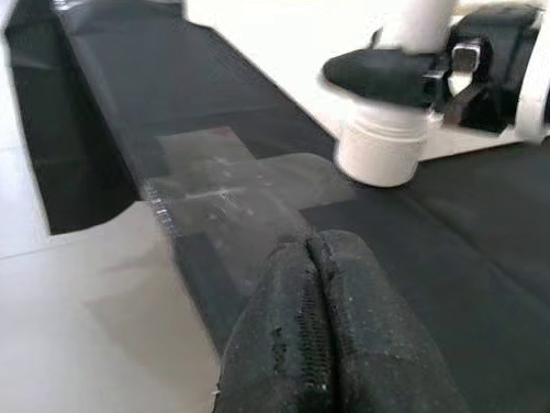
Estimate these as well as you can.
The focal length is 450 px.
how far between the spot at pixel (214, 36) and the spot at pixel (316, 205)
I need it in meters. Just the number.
0.292

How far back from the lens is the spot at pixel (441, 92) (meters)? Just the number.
0.221

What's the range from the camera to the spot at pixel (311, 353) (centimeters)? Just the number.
6.2

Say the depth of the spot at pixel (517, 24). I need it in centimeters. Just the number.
19.7

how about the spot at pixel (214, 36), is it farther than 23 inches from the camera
no

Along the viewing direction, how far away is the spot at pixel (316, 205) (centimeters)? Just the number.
25.7

